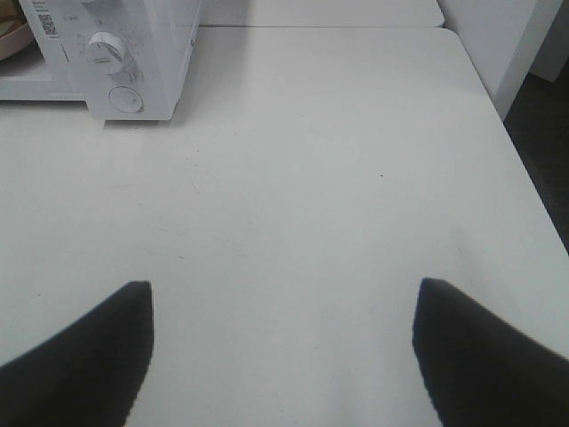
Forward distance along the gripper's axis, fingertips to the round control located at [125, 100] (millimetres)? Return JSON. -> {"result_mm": 405}
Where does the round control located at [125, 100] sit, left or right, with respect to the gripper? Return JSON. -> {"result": "left"}
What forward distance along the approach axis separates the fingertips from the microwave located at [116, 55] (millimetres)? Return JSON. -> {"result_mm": 359}
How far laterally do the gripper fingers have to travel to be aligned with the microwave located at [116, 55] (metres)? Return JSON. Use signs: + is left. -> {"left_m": 0.157}
